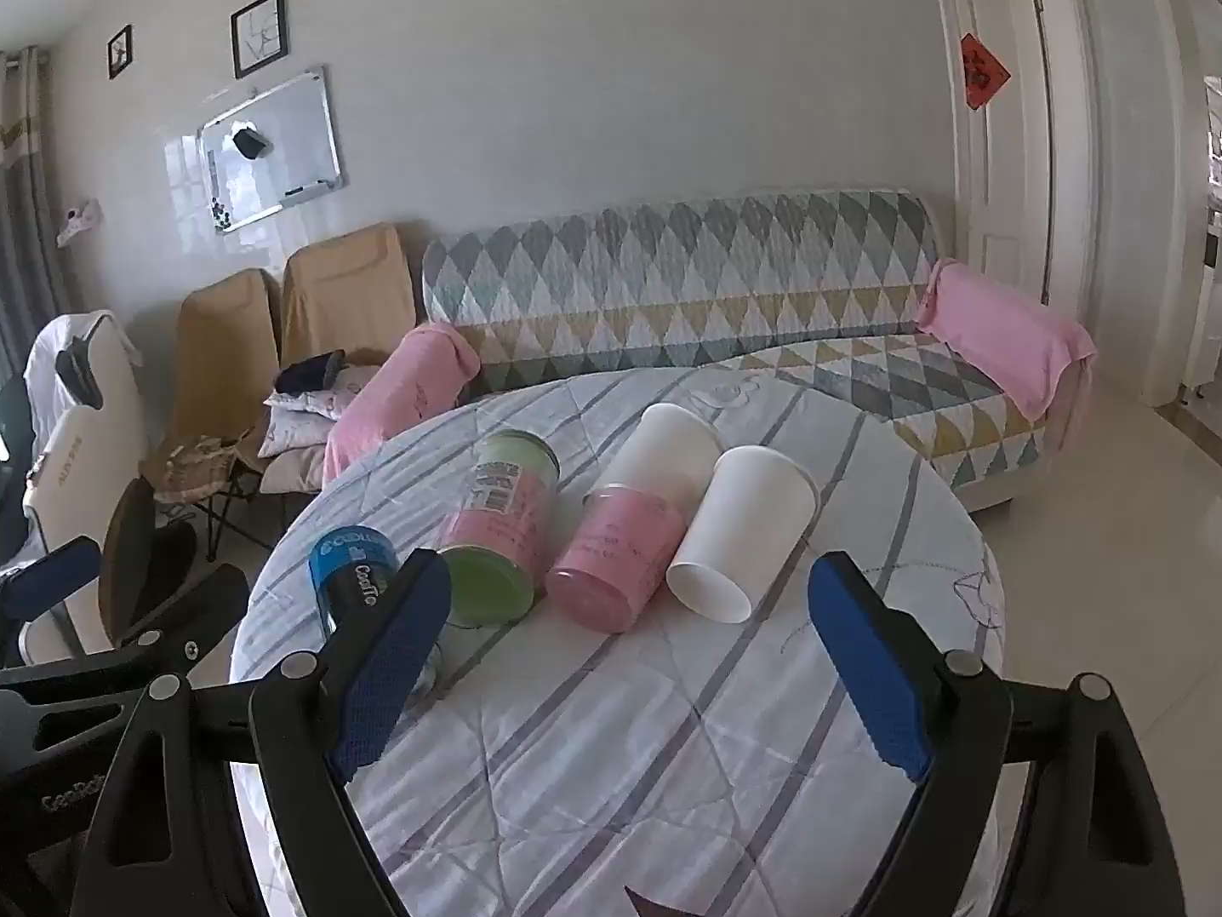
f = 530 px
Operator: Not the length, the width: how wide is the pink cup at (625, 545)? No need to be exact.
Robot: Approx. 5 centimetres.
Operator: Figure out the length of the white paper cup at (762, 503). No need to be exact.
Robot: Approx. 10 centimetres.
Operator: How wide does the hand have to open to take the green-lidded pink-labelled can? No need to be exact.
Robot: Approx. 6 centimetres.
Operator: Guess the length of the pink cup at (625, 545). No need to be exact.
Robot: Approx. 8 centimetres.
